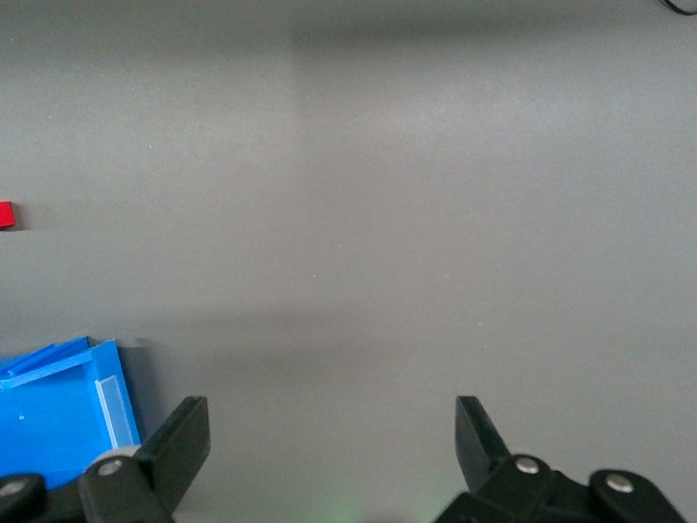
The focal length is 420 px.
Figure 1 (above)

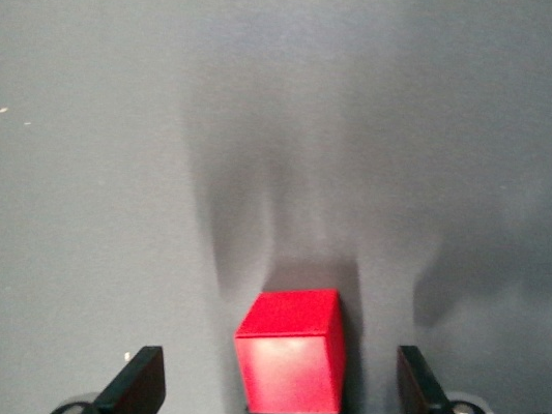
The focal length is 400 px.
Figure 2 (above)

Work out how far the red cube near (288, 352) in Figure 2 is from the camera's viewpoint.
5.7 inches
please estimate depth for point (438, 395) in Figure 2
4.4 inches
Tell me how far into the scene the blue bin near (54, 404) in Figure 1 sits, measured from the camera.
25.4 inches
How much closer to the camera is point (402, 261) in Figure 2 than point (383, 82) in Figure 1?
15.5 inches
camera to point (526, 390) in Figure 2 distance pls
6.3 inches
